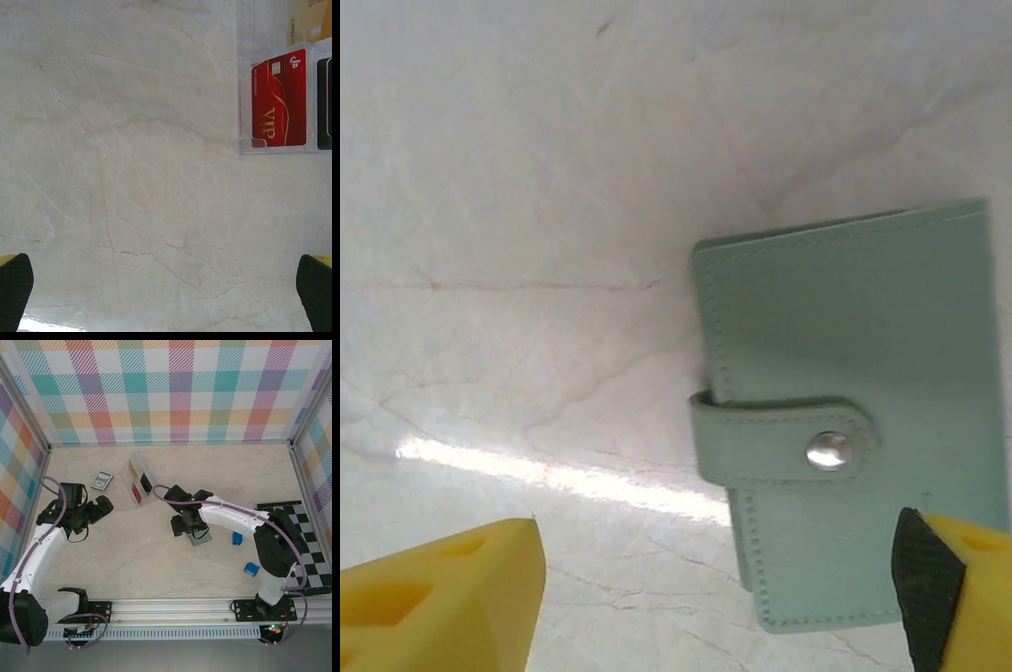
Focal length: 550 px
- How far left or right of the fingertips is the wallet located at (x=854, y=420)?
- 0.033 m right
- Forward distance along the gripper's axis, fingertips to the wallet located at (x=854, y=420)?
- approx. 0.046 m
